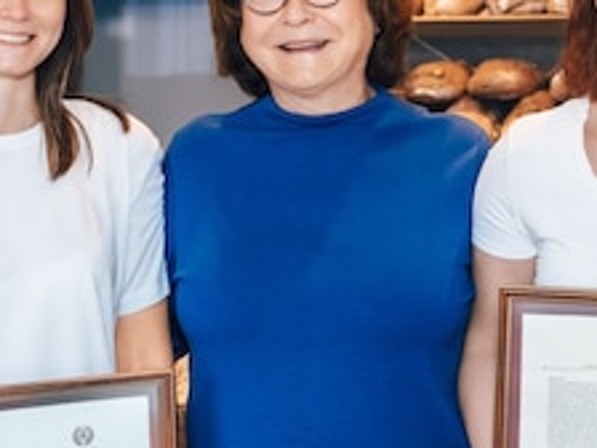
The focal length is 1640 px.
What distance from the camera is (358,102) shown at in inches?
76.2

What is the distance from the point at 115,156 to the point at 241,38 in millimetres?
205

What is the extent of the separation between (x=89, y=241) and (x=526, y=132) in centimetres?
50

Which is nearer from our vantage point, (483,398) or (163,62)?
(483,398)

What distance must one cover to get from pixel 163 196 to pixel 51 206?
173 millimetres

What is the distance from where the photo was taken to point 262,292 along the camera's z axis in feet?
6.00

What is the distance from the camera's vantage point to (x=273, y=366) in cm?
183

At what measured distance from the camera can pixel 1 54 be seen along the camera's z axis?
180 centimetres

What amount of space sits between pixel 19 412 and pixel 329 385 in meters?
0.34

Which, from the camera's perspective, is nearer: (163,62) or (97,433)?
(97,433)

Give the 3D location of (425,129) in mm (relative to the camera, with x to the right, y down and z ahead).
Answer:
(147, -110, 1906)

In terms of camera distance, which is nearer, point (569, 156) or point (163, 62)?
point (569, 156)

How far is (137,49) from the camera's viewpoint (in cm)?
652

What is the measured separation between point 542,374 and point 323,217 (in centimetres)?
31

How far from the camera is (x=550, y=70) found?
5.49 meters

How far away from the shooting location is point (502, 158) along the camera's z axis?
182 centimetres

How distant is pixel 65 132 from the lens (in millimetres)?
1854

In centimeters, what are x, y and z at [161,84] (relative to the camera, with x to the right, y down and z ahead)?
(-54, -55, 650)

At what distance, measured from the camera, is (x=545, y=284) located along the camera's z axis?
70.5 inches

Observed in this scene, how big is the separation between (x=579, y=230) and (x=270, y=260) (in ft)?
1.14

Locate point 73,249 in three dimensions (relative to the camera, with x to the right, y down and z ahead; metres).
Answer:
(-0.24, 0.03, 1.80)
